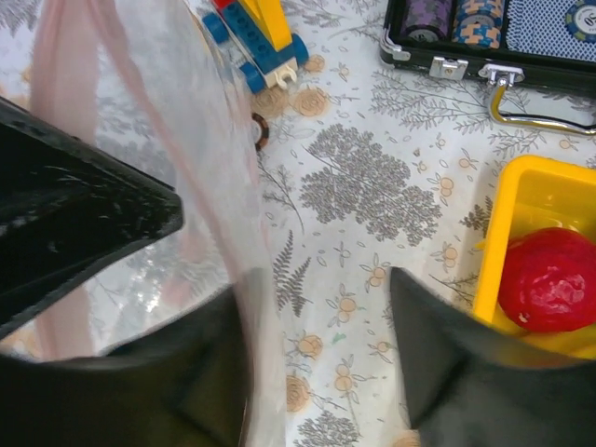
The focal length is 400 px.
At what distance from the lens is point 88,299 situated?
13.93 inches

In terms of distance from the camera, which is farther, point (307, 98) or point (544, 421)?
point (307, 98)

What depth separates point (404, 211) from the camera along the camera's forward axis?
33.5 centimetres

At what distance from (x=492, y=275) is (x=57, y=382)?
262 millimetres

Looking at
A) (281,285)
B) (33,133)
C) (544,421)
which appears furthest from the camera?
(281,285)

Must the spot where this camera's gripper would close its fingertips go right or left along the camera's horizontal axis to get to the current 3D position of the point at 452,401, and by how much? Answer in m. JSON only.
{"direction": "right", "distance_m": 0.019}

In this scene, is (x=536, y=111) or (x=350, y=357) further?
(x=536, y=111)

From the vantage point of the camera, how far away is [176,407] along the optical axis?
2.68 inches

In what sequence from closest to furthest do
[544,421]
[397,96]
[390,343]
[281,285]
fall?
1. [544,421]
2. [390,343]
3. [281,285]
4. [397,96]

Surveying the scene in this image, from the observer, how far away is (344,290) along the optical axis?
328 millimetres

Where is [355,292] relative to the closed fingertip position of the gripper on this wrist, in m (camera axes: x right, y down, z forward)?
(0.037, 0.037, 0.177)

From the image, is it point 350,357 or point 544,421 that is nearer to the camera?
point 544,421

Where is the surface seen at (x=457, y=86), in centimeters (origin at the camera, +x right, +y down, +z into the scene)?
(14.4, -12.4, 35.3)

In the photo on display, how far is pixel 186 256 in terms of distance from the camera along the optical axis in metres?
0.351

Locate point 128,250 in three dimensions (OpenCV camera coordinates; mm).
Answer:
(-51, 8, 125)

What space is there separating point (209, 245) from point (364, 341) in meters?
0.152

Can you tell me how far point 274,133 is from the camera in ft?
1.199

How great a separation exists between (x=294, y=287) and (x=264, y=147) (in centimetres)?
12.7

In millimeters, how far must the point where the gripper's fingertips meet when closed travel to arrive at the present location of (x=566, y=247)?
191

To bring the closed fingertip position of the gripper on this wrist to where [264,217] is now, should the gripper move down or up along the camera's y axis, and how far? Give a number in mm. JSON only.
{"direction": "up", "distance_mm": 25}

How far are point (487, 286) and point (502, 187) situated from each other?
0.070 m

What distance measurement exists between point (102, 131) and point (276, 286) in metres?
0.220

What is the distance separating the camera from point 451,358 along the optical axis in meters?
0.073

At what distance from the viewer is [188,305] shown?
0.342 metres

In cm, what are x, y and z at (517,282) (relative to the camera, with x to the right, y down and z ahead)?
(14.4, 3.9, 25.3)

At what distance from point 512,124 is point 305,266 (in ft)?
0.710

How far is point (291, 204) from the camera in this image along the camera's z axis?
34.9 centimetres
